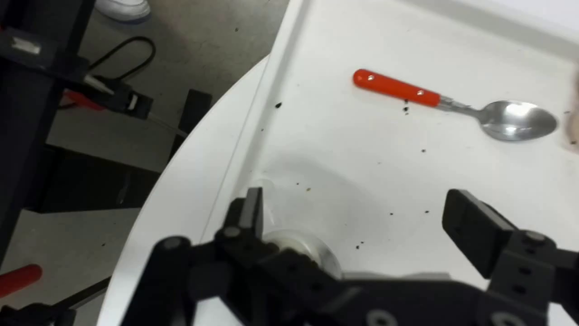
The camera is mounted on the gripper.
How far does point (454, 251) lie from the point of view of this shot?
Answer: 32.3 cm
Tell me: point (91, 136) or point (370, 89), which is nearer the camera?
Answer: Point (370, 89)
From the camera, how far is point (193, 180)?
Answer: 32.6 cm
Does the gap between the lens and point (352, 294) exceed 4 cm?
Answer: Yes
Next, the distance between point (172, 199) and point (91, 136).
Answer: 91.2 cm
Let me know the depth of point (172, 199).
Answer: 32.3 cm
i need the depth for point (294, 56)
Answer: 33.5 cm
